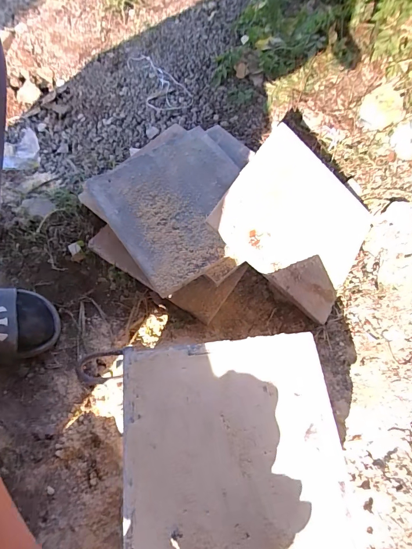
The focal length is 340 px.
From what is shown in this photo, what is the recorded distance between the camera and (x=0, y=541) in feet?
0.76

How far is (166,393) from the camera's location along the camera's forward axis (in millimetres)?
380

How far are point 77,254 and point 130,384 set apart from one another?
0.29m

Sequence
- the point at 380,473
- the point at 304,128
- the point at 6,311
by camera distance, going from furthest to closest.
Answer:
the point at 304,128 → the point at 6,311 → the point at 380,473

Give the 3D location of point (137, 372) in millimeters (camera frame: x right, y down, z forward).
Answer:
(-78, 113, 391)

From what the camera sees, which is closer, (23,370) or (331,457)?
(331,457)

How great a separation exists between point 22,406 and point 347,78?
0.89 metres

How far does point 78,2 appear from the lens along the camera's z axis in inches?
32.52

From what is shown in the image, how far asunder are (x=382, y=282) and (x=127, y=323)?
0.44 m

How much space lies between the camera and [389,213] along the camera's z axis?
0.64 metres

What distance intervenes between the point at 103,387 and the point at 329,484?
326 mm

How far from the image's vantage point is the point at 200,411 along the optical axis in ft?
1.22

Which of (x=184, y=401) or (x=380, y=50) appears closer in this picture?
(x=184, y=401)

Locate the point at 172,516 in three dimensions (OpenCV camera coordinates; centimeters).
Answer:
(-3.3, 23.6, 33.2)

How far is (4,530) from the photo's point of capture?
234 millimetres

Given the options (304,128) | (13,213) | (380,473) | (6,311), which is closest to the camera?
(380,473)

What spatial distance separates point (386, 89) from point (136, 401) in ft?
2.68

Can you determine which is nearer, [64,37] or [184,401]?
[184,401]

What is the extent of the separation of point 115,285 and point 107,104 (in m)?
0.44

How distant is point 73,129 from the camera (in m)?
0.73

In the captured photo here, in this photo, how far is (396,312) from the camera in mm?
572

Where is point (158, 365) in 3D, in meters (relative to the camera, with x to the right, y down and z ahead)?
(-0.055, 0.105, 0.394)

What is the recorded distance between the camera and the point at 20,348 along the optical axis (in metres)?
0.51
